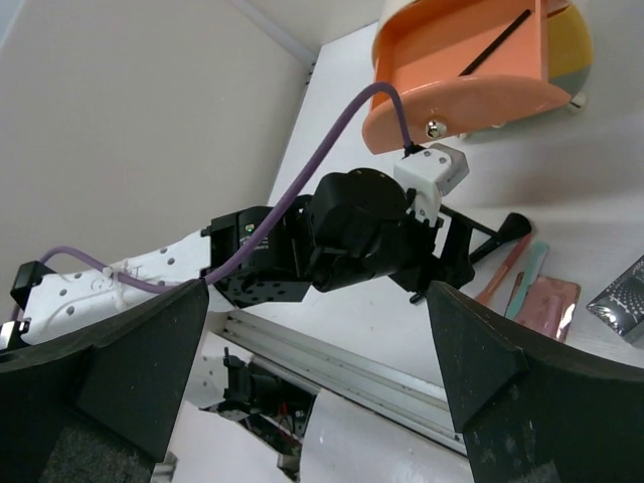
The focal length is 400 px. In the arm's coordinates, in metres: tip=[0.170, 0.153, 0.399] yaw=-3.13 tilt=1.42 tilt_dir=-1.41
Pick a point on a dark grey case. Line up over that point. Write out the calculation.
Dark grey case: at (624, 297)
Going straight down, the gripper lands at: (595, 388)
Error right in the picture ≈ 0.054 m
Error up in the picture ≈ 0.073 m
Picture right, in the arm's axes = (cos(yaw), sin(yaw)) = (cos(-3.13), sin(-3.13)) = (-1.000, -0.012)
Picture up, in the arm's axes = (-sin(yaw), cos(yaw)) = (0.012, -1.000)
Move = error right × picture right + error up × picture up = 0.054 × (-1.000, -0.012) + 0.073 × (0.012, -1.000) = (-0.053, -0.074) m
Target = tip + move = (0.170, 0.153) + (-0.053, -0.074) = (0.117, 0.079) m
Length of the move = √((-0.053)² + (-0.074)²) = 0.091 m
Already lined up (within 0.02 m)? 0.091 ≥ 0.02, so no
